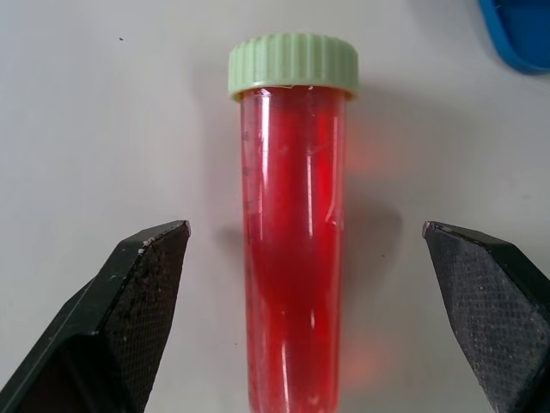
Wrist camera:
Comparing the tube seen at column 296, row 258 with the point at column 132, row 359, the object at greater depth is the tube seen at column 296, row 258.
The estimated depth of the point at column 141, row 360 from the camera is 6.8 cm.
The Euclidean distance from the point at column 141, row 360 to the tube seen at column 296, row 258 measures 4.3 cm.
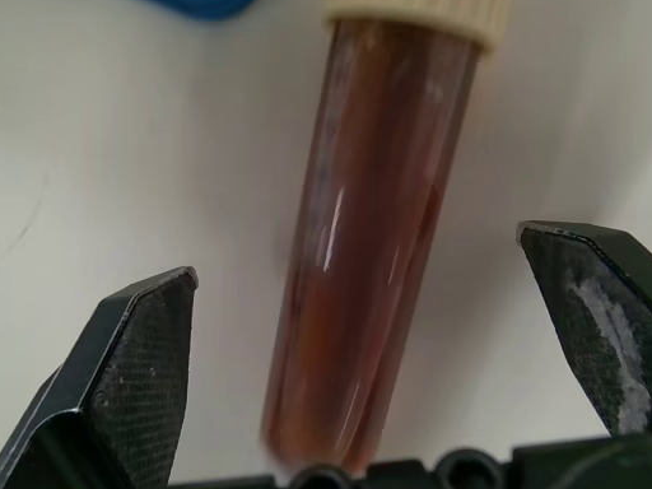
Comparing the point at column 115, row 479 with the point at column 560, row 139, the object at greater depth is the point at column 560, row 139.
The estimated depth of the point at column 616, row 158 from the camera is 10.2 cm.
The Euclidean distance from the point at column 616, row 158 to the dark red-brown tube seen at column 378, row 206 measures 5.1 cm.
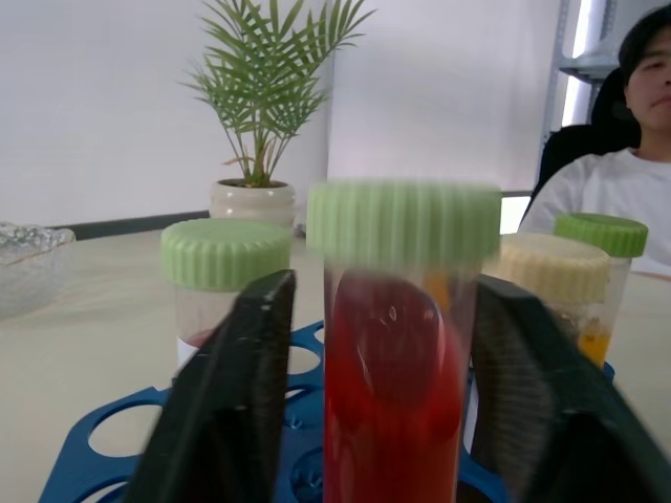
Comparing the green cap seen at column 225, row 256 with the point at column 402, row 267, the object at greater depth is the green cap seen at column 225, row 256.
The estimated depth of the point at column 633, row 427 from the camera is 6.0 cm.
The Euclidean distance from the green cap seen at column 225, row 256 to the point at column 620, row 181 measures 97.3 cm.
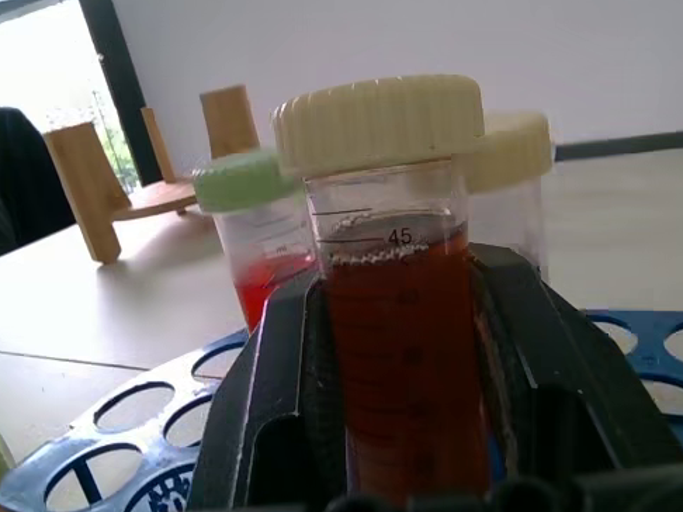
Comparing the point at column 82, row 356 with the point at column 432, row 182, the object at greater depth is the point at column 82, row 356.
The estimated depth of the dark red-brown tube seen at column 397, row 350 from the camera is 8.6 cm.
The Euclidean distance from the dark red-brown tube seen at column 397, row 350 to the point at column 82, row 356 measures 36.1 cm.
